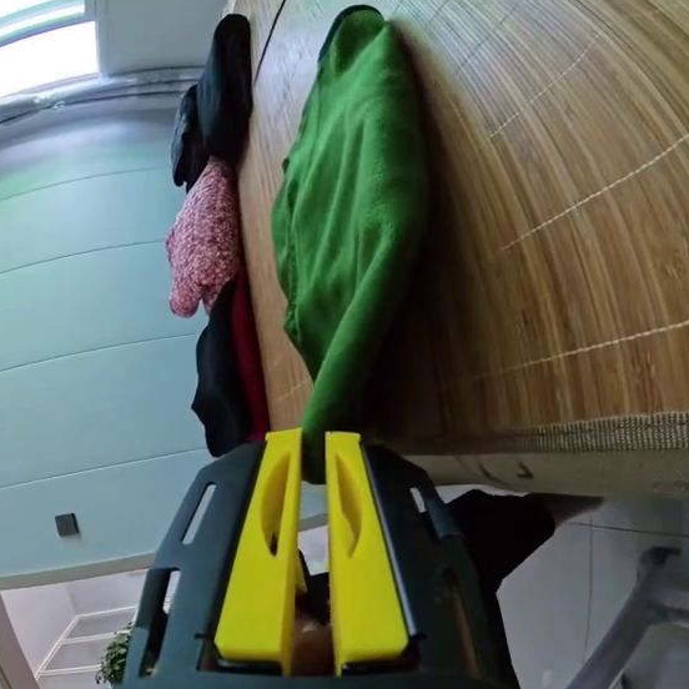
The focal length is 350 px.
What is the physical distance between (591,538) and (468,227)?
32.48 inches

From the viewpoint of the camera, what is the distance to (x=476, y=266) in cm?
23.9

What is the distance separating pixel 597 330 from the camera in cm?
15.9

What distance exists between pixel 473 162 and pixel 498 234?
0.059 m

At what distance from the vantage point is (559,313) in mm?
181

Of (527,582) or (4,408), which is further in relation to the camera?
(4,408)

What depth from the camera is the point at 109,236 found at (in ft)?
5.884

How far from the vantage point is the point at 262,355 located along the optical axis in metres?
0.845

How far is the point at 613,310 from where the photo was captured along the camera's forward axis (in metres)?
0.151

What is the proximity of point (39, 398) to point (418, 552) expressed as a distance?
206.2cm

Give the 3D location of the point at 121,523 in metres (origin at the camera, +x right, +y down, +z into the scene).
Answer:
(-1.131, 0.826, 1.359)

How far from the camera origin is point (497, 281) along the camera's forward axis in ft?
0.731

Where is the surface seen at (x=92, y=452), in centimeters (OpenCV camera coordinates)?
(-126.8, 46.0, 141.6)

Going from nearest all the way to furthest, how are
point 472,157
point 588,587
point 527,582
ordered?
point 472,157 → point 588,587 → point 527,582

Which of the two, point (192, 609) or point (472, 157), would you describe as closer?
point (192, 609)

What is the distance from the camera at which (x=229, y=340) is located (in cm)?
87.2

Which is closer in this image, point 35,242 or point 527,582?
point 527,582

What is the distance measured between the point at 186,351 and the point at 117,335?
1.280ft

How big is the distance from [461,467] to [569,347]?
15.0cm

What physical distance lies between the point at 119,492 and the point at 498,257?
186.3cm

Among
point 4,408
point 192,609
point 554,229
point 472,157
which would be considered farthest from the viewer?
point 4,408

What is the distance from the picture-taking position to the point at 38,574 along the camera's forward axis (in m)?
1.075

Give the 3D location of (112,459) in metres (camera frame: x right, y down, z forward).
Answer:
(-1.168, 0.509, 1.447)
